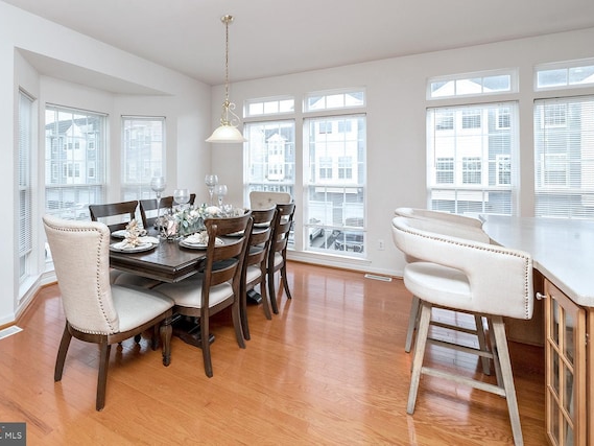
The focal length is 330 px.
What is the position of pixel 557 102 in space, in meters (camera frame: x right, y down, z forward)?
(2.80, -1.29, 3.66)

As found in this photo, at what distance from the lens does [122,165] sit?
15.3ft

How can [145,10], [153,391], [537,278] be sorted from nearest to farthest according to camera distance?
[153,391], [537,278], [145,10]

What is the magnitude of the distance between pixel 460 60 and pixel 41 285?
5542mm

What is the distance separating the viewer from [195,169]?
5.30 metres

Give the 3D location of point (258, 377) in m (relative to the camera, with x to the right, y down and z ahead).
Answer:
(-0.25, 1.00, 2.15)

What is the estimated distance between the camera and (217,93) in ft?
17.9

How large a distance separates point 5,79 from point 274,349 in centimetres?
318

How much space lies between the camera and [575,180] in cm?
365

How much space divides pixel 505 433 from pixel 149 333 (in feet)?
8.04

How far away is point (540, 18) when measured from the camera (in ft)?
10.8

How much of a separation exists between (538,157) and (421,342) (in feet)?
10.4

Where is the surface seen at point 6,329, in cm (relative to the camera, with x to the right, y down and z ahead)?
(-245, 90, 275)

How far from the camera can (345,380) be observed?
2134 millimetres

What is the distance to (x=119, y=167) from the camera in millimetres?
4617

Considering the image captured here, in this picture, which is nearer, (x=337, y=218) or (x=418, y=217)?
(x=418, y=217)

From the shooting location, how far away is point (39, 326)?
2818 millimetres

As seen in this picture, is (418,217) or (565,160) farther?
(565,160)

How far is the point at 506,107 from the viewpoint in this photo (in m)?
3.87

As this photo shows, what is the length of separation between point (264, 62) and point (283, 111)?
2.60ft

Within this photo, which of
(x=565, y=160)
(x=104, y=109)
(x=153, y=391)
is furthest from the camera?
(x=104, y=109)

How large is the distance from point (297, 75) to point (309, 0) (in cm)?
194

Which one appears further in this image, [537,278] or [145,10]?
[145,10]
